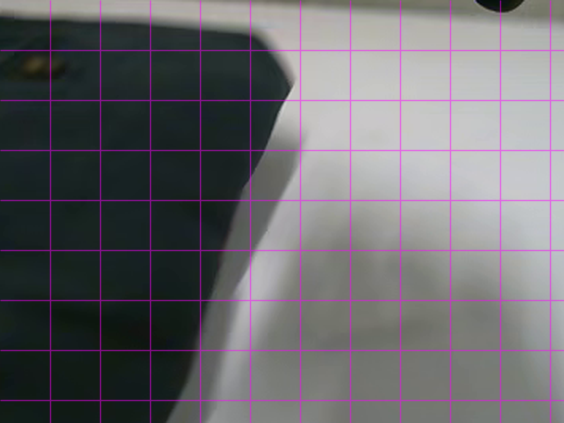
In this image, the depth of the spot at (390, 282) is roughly twenty-three centimetres.
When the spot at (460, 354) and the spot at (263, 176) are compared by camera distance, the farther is the spot at (263, 176).
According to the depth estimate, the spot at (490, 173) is thirty-one centimetres from the camera.
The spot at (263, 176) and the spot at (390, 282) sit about ten centimetres from each other.
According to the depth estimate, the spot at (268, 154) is thirty-two centimetres from the camera.
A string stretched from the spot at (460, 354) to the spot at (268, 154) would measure sixteen centimetres.
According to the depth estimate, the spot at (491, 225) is twenty-seven centimetres from the camera.
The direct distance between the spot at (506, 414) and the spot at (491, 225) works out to ten centimetres.
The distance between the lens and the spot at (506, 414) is eighteen centimetres.
